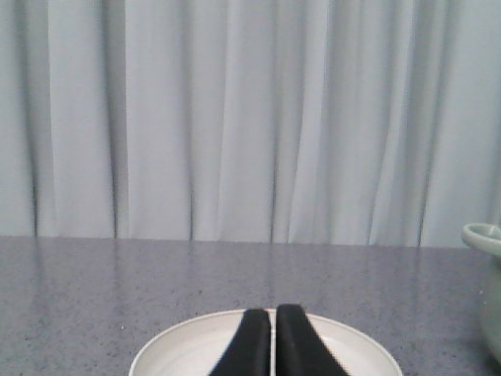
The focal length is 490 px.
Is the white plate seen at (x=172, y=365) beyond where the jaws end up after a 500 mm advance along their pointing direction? No
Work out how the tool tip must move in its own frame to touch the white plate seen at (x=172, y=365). The gripper should go 74 mm left, 179 mm down and 217 mm forward.
